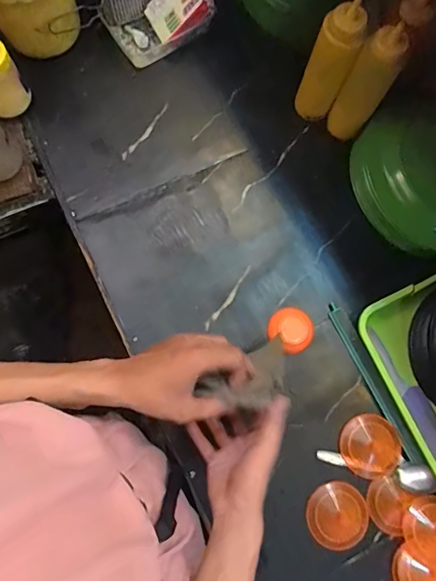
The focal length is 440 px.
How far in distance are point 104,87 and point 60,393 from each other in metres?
0.520

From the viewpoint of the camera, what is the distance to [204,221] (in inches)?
26.42

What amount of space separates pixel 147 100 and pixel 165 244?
24.8 cm

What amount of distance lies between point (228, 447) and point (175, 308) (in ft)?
0.687

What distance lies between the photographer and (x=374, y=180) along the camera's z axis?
69.3 cm

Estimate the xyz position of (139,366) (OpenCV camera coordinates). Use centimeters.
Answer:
(-8.1, 7.8, 45.2)

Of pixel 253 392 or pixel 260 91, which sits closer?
pixel 253 392

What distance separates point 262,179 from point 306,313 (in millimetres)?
224

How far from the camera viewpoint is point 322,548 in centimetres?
58.7

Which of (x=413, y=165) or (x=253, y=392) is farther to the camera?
(x=413, y=165)

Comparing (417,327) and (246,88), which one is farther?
(246,88)

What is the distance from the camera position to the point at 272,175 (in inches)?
27.50

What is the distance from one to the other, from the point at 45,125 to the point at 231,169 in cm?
30.5

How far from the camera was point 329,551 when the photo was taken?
0.587 m

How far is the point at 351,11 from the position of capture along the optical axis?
542 millimetres

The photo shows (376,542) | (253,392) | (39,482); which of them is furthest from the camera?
(376,542)

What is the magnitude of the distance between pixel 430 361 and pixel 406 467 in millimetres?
151

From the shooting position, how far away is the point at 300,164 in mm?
704

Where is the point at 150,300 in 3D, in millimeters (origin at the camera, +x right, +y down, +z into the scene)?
(-98, 15, 640)

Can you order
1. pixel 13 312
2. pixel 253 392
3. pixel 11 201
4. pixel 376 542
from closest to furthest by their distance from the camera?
1. pixel 253 392
2. pixel 376 542
3. pixel 11 201
4. pixel 13 312

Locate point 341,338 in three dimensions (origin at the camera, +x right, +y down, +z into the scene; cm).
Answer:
(18.2, 7.1, 64.9)

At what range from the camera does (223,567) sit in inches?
16.59

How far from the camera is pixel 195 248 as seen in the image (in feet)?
2.166
